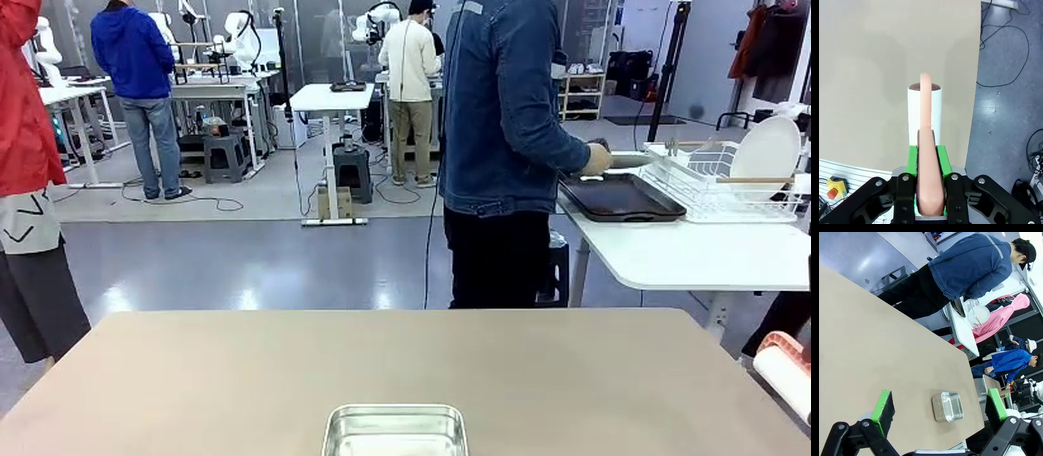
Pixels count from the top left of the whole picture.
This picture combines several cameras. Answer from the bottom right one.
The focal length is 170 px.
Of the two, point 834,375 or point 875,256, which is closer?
point 834,375

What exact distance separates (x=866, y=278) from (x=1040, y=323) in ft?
13.78

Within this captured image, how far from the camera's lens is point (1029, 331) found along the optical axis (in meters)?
4.00

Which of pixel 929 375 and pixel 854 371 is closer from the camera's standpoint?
pixel 854 371

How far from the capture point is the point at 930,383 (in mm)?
709

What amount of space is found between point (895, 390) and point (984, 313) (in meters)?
1.62

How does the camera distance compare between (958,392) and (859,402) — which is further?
(958,392)

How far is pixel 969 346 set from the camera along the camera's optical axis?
1528 millimetres

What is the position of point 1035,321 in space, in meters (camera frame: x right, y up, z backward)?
(2.807, 0.624, -3.949)

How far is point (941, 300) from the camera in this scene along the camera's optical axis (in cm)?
115.5

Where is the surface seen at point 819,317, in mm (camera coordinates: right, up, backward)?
(-283, 68, -361)

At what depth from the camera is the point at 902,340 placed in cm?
64.9

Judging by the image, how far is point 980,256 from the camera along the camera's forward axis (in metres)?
0.93

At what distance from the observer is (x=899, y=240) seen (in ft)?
8.64

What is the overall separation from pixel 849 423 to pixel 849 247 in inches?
78.79

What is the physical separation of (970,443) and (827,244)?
2929mm

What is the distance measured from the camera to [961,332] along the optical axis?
1.44m

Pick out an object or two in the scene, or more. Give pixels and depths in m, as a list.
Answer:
- table (859, 349): 0.449 m
